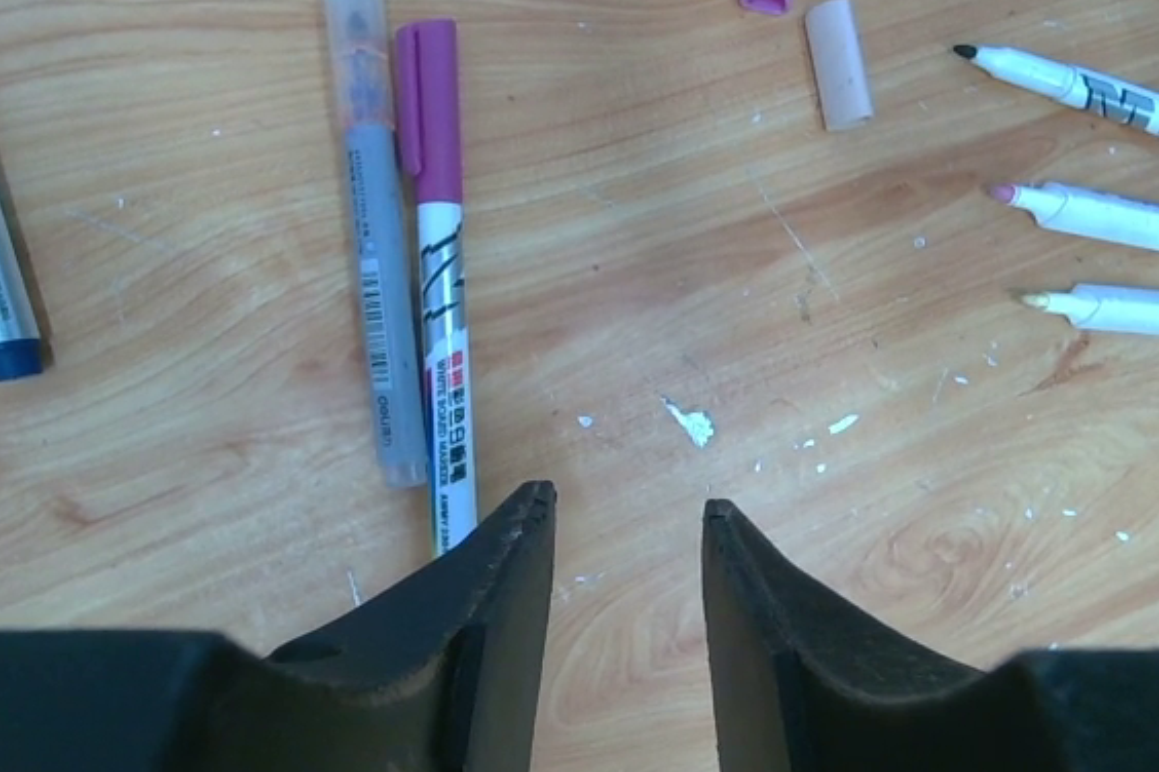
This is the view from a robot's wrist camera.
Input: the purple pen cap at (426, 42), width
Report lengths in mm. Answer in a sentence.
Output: Width-wise, the purple pen cap at (426, 42) comes in at 13 millimetres.
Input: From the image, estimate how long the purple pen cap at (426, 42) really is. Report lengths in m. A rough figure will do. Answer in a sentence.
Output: Based on the photo, the length of the purple pen cap at (426, 42) is estimated at 0.04 metres.
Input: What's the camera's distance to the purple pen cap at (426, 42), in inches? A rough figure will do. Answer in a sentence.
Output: The z-distance from the camera to the purple pen cap at (426, 42) is 7 inches.
